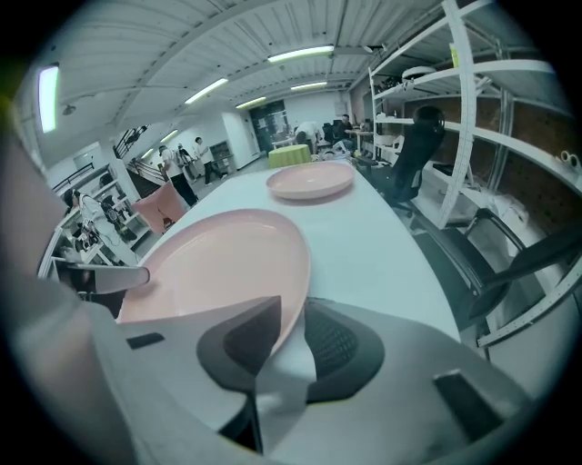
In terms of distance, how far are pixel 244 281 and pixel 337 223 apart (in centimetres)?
17.6

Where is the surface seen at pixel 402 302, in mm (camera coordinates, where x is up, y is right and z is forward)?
(-80, 120, 113)

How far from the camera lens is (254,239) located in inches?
6.80

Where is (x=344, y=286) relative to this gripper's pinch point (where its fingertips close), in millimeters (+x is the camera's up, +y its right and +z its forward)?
(-14, 68, 40)

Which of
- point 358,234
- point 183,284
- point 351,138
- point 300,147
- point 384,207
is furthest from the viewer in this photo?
point 351,138

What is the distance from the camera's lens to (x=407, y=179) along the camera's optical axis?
908mm

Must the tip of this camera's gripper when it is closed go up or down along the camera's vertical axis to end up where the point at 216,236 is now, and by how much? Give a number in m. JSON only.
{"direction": "up", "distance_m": 0.042}

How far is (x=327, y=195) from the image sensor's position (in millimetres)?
320

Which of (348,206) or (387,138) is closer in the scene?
(348,206)

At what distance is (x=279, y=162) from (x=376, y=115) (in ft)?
6.513

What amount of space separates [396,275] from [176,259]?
0.296 meters

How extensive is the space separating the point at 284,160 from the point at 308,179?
1580 millimetres

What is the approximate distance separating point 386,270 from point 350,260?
0.156 feet

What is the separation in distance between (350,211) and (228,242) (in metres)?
0.224

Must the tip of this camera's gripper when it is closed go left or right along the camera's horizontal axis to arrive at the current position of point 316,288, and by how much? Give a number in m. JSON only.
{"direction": "right", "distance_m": 0.037}

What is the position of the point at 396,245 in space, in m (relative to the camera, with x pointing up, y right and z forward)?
(-0.024, 0.153, 0.172)

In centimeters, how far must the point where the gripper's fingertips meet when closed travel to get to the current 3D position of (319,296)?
5.9

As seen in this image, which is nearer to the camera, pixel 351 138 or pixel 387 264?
pixel 387 264

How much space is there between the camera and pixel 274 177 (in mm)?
420

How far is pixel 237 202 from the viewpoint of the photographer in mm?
397

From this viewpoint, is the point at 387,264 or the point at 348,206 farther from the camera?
the point at 348,206

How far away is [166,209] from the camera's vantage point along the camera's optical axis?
1541mm

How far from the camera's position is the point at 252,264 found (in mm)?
151

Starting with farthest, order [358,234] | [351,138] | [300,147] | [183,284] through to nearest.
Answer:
[351,138], [300,147], [358,234], [183,284]

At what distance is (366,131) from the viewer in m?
3.164

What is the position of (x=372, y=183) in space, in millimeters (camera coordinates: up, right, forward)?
(447, 784, 1180)

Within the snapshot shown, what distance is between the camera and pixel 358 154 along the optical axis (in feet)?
7.494
